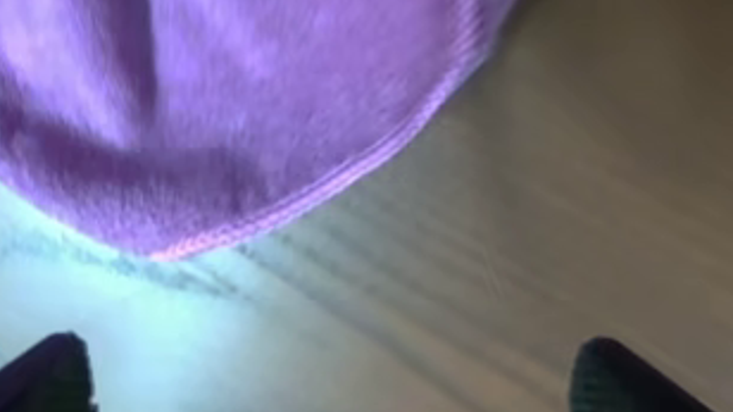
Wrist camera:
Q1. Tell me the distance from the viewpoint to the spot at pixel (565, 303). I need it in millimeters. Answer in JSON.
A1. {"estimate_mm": 200}

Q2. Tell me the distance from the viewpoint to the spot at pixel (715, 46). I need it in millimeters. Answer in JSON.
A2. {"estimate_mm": 171}

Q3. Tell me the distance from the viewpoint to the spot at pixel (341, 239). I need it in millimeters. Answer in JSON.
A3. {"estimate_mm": 202}

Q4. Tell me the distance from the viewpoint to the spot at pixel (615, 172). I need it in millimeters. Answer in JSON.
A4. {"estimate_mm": 185}

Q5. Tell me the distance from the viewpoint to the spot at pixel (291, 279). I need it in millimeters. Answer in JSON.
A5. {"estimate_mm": 208}

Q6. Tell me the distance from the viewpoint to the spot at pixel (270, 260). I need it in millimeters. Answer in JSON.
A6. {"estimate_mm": 207}

